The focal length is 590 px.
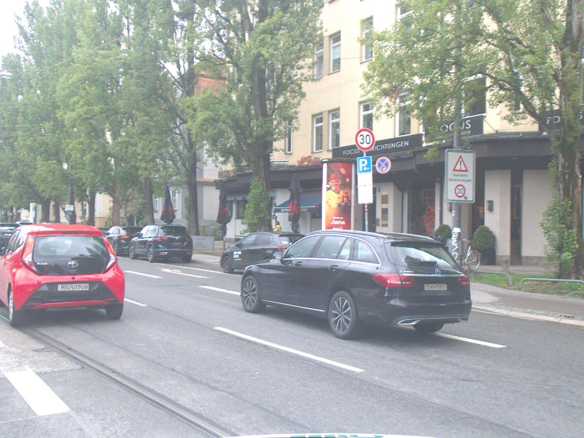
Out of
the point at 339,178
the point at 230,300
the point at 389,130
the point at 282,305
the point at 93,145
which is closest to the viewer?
the point at 282,305

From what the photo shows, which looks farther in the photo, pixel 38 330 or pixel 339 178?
pixel 339 178

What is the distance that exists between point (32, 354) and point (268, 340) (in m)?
2.86

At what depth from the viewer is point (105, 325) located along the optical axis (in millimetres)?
8665

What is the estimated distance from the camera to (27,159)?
69.2 meters

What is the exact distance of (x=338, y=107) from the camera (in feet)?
112

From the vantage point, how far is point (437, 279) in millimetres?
7357

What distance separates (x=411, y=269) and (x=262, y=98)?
75.0 ft

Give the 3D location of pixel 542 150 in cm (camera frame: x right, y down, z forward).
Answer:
(901, -233, 2095)

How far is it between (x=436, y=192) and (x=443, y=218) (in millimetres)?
1316

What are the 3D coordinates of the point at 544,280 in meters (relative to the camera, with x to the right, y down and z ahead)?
(7.46, 1.73, 17.27)

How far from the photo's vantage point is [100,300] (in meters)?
8.64

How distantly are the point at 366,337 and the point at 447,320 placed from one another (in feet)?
3.49

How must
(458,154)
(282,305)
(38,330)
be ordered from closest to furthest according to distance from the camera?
(38,330) → (282,305) → (458,154)

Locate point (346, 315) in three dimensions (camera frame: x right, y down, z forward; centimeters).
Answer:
(76, 127, 813)

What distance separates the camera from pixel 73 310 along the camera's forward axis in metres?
8.71

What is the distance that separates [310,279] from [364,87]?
8604 mm

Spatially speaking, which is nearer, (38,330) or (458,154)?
(38,330)

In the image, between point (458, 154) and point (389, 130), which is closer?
point (458, 154)

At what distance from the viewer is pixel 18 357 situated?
6846mm

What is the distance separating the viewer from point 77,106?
47.4 m

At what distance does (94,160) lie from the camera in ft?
138

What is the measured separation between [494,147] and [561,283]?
781 centimetres
